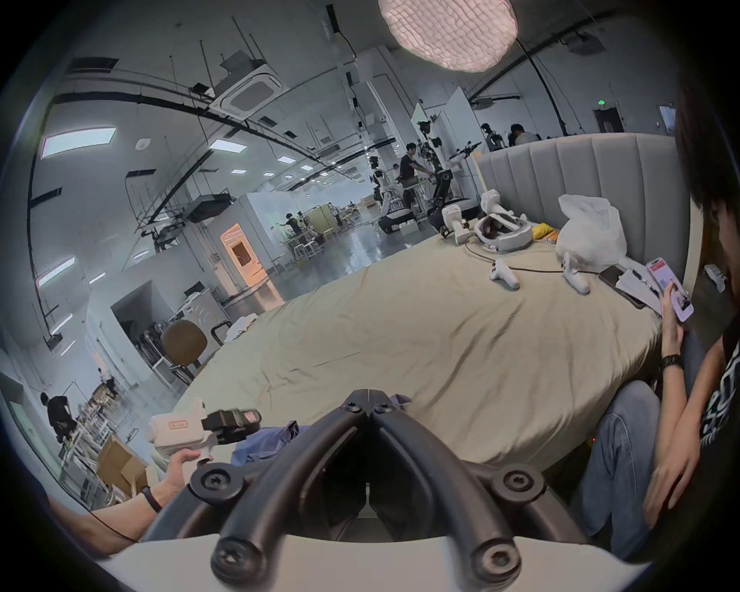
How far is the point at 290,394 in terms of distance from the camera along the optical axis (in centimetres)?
56.7

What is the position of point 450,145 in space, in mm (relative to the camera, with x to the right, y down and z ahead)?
(1370, -2585, 3015)

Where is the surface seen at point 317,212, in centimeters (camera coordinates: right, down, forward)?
(-180.9, -284.9, 699.8)

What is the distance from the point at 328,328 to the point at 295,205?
7.829 metres

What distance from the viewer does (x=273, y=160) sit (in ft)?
20.909

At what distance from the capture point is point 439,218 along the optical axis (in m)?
2.627

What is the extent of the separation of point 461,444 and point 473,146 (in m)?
2.957

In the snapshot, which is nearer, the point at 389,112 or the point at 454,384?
the point at 454,384

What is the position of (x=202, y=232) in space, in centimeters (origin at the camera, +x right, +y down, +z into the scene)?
(-619.5, -234.0, 632.3)

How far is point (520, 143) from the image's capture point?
2.125m

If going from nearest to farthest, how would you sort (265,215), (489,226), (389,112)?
1. (489,226)
2. (389,112)
3. (265,215)

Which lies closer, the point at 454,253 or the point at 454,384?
the point at 454,384

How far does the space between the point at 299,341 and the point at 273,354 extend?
0.424 ft

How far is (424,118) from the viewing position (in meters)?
2.887

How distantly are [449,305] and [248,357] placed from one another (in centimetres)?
91.6

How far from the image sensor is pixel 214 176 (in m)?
5.826

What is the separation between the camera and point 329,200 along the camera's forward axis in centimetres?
725.9

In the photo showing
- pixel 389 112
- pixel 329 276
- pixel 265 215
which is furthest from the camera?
pixel 265 215

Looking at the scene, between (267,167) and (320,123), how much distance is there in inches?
100.03

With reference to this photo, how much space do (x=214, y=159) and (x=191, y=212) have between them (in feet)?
7.266

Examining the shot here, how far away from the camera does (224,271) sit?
23.114 ft

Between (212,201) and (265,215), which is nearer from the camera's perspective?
(212,201)

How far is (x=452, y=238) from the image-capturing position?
1100 mm
